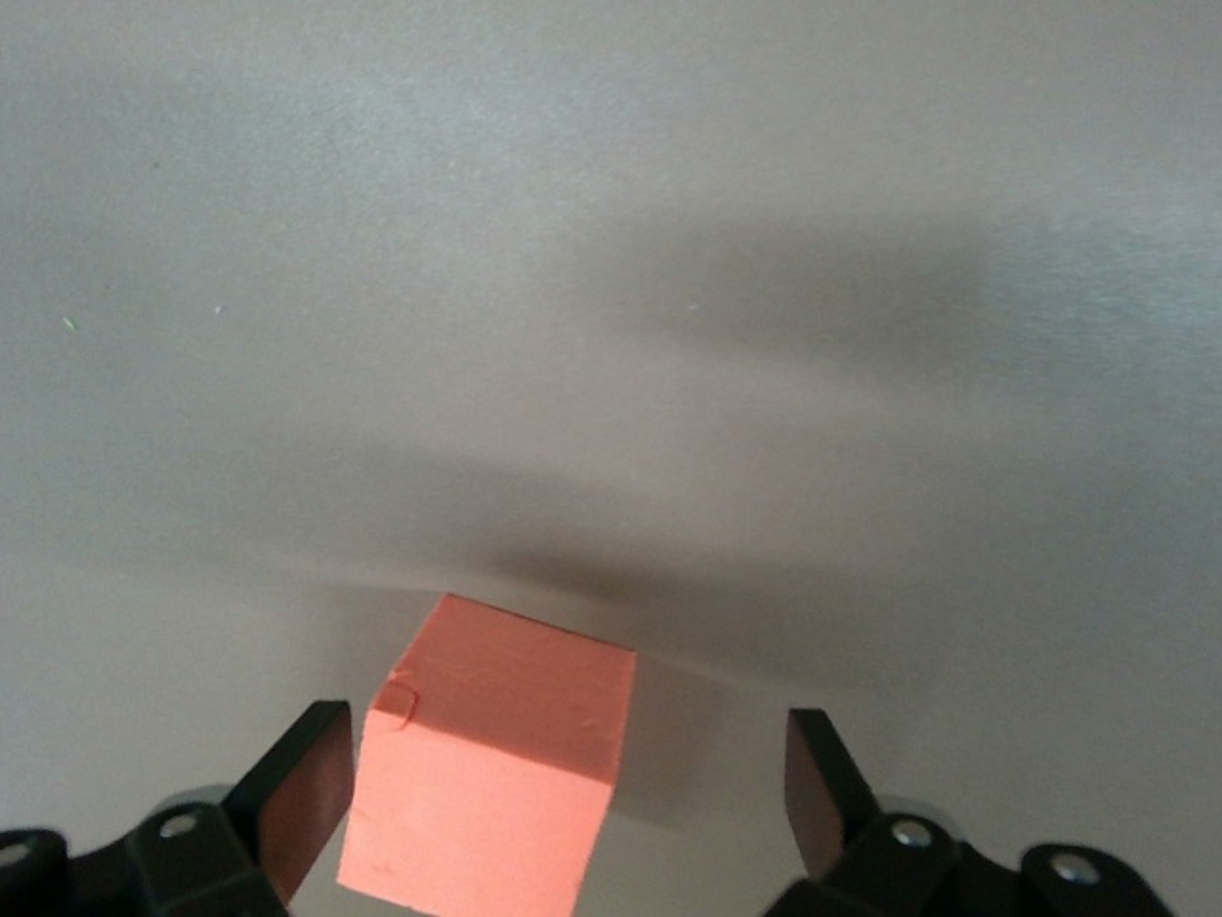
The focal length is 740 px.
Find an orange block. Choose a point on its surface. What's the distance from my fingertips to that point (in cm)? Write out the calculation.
Where the fingertips would meet: pixel (570, 746), depth ~ 16.4 cm
Orange block: pixel (493, 725), depth ~ 18.3 cm
Forward = object depth - fingertip depth = 18.3 - 16.4 = 1.9 cm
Right of the fingertips ~ -2.0 cm
Down from the fingertips ~ 0.2 cm
Straight-line distance = sqrt(forward**2 + right**2 + down**2) = sqrt(1.9**2 + (-2.0)**2 + 0.2**2) = 2.8 cm
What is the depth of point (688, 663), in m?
0.228
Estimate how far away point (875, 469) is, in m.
0.203
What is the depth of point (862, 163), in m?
0.180
